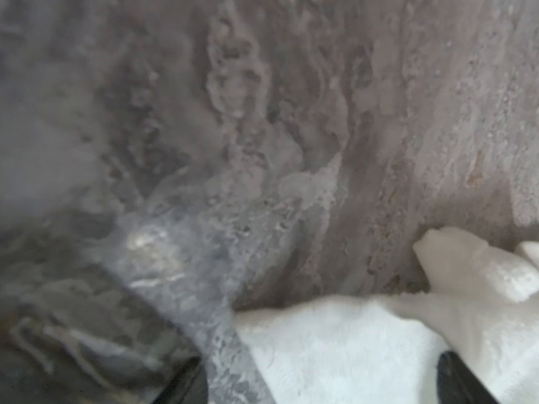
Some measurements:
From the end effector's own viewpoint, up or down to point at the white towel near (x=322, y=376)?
Down

